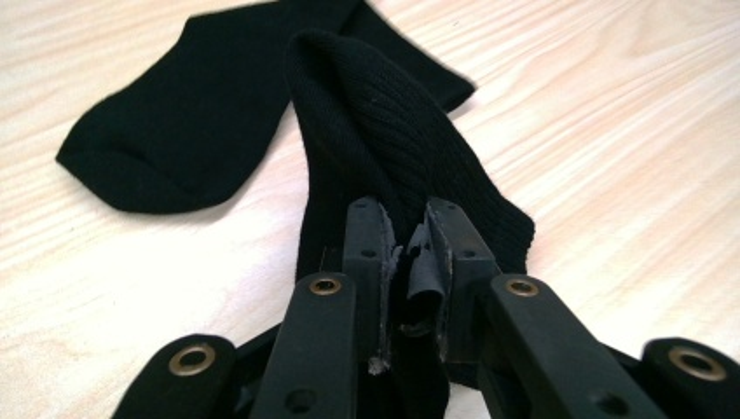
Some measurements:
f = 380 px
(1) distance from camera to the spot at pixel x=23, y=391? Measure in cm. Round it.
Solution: Roughly 13 centimetres from the viewpoint.
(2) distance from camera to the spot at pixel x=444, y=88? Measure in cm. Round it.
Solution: 19 centimetres or so.
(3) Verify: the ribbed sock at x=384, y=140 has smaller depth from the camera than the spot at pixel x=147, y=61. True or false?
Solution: true
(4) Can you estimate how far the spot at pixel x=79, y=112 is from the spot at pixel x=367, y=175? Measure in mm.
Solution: Estimated: 169 millimetres.
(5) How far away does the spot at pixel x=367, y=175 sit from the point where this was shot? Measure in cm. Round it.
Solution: Depth: 10 centimetres.
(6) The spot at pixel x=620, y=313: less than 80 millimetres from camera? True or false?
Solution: false
